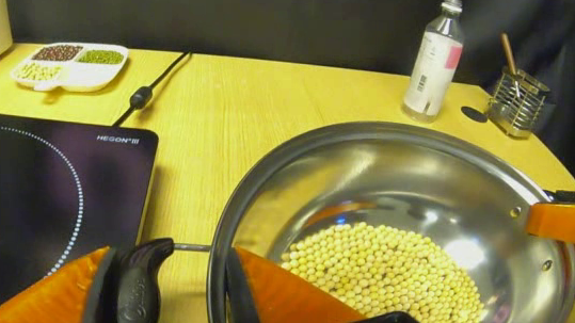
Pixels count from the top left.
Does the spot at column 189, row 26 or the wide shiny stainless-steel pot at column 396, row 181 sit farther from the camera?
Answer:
The spot at column 189, row 26.
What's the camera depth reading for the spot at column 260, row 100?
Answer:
441 mm.
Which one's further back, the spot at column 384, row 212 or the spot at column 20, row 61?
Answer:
The spot at column 20, row 61.
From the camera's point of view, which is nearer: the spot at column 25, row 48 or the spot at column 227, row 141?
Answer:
The spot at column 227, row 141.
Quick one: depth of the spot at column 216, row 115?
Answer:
386 mm.
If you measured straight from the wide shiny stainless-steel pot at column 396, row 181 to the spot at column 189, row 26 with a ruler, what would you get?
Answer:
436 mm.
